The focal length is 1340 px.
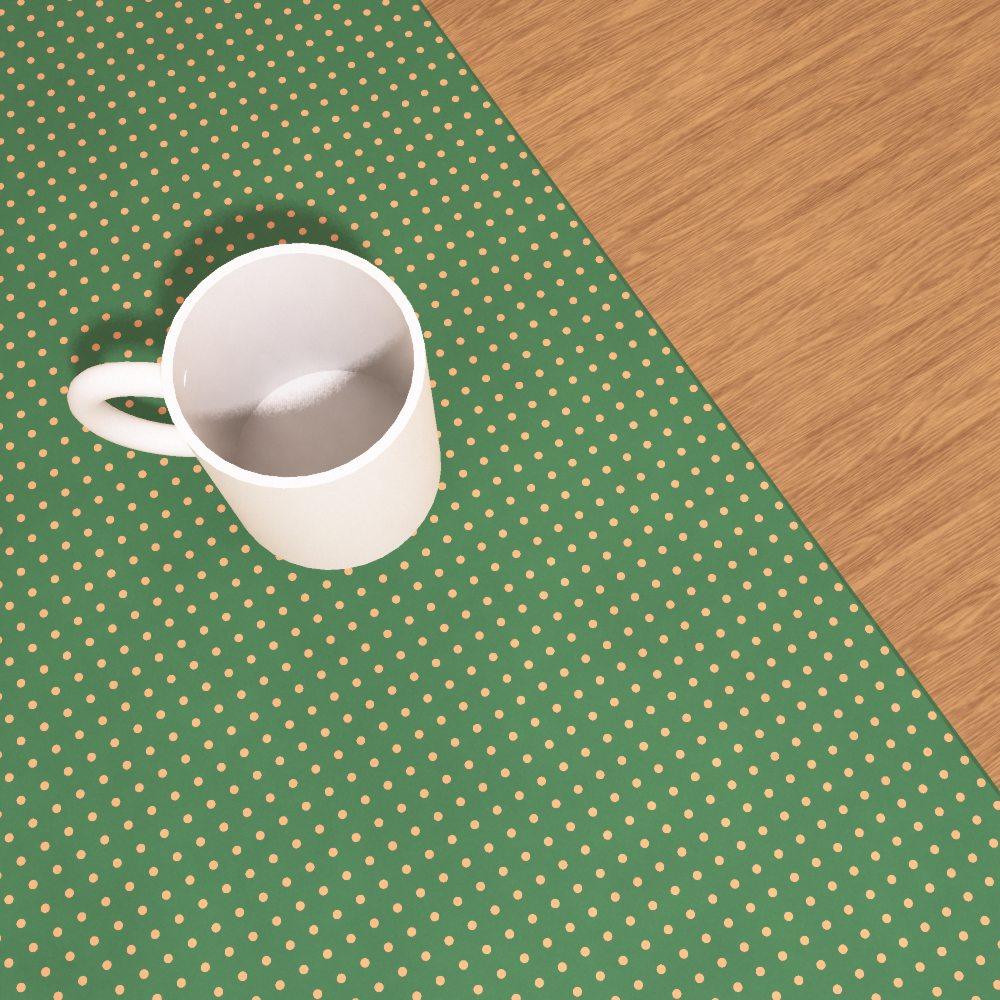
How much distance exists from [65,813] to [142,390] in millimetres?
139

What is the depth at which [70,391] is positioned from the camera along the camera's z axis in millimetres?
386

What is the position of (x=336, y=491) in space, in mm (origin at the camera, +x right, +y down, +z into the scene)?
(-44, -2, 362)

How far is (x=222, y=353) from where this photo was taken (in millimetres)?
402

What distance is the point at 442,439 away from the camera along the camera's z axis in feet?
1.481

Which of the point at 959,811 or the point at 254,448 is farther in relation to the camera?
the point at 254,448

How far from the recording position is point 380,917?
1.335 ft

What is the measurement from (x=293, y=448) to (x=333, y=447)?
0.044 ft

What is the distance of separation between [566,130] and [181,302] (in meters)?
0.983

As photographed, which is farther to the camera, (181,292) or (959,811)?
(181,292)

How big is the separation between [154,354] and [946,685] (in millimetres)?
942

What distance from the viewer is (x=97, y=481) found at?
44.8 centimetres

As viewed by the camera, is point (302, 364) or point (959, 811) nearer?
point (959, 811)

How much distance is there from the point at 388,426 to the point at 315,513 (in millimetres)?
79

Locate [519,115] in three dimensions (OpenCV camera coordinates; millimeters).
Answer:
(20, -398, 1387)

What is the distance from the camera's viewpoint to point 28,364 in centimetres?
46.0

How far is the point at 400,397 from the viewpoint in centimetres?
45.1

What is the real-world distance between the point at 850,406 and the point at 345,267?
3.256 ft

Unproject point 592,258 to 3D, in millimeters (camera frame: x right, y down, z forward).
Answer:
(32, -85, 471)

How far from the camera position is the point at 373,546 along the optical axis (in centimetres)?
42.4

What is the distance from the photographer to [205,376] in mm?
397
